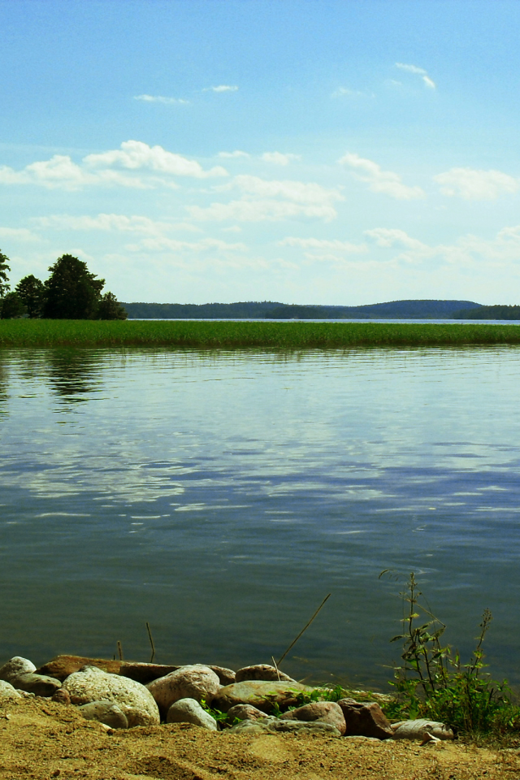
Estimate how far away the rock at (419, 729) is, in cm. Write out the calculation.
Edge pixels: (392, 735), (454, 735)
True span ≈ 37.7 cm
Span in the image = 454 - 392 = 62 px
Focal length ≈ 770 px
Depth = focal length * true span / span in the image = 770 * 37.7 / 62 = 468.2 cm
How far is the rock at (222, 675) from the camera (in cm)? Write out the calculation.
Edge pixels: (207, 665), (235, 681)
True span ≈ 23.8 cm
Span in the image = sqrt((235 - 207)^2 + (681 - 665)^2) = 32 px
Depth = focal length * true span / span in the image = 770 * 23.8 / 32 = 572.7 cm
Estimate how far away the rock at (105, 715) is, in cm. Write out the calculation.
Edge pixels: (77, 707), (128, 724)
True span ≈ 34.6 cm
Span in the image = sqrt((128 - 77)^2 + (724 - 707)^2) = 54 px
Depth = focal length * true span / span in the image = 770 * 34.6 / 54 = 493.4 cm
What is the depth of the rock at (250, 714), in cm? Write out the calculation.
Edge pixels: (228, 717), (267, 713)
True span ≈ 26.0 cm
Span in the image = sqrt((267 - 228)^2 + (717 - 713)^2) = 39 px
Depth = focal length * true span / span in the image = 770 * 26.0 / 39 = 513.3 cm
